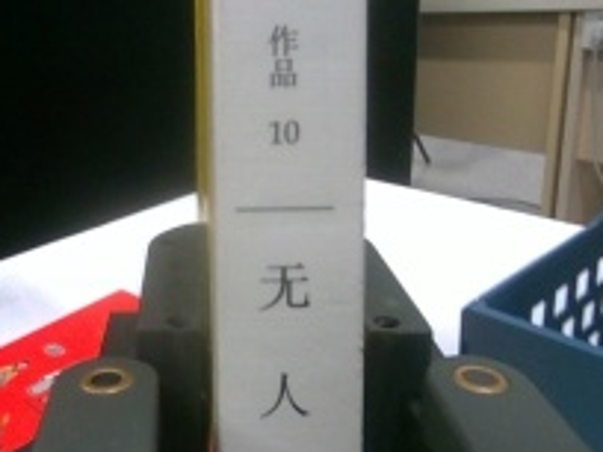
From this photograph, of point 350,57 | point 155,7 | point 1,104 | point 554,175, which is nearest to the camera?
point 350,57

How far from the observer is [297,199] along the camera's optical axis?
0.063 meters

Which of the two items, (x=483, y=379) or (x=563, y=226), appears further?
(x=563, y=226)

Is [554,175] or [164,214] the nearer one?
[164,214]

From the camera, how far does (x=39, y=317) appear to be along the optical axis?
1.292ft

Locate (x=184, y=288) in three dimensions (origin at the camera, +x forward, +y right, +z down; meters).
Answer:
(0.084, -0.016, 0.008)

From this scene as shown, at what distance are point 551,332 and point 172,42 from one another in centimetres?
130.5

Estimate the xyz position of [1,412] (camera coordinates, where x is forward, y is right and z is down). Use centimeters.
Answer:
(28.6, -14.3, 8.9)

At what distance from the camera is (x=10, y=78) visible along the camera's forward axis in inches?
44.81

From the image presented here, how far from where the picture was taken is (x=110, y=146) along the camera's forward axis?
4.341ft

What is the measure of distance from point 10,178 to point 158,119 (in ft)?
1.173

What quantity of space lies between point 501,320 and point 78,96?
3.917ft

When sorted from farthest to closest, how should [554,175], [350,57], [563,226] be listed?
1. [554,175]
2. [563,226]
3. [350,57]

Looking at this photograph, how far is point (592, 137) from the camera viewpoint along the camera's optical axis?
168.4 centimetres

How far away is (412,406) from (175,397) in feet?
0.091

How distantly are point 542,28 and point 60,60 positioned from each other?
44.70 inches

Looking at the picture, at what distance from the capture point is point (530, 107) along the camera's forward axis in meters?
1.730

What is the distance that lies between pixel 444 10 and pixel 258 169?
1.799m

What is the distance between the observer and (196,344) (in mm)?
74

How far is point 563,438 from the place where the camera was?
0.066m

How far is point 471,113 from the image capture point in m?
1.820

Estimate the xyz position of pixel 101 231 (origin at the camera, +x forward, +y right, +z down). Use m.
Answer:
(0.524, -0.169, 0.005)

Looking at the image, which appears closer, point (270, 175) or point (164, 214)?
point (270, 175)
